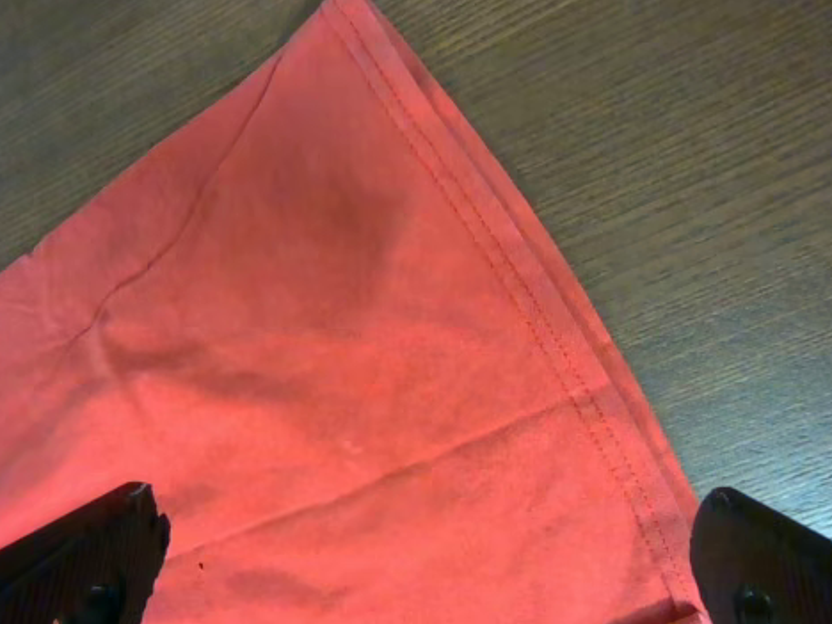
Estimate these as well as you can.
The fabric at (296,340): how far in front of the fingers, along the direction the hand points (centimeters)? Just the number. 11.6
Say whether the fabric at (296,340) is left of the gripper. Yes.
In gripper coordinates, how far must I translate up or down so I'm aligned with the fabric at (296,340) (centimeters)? 2.9 down
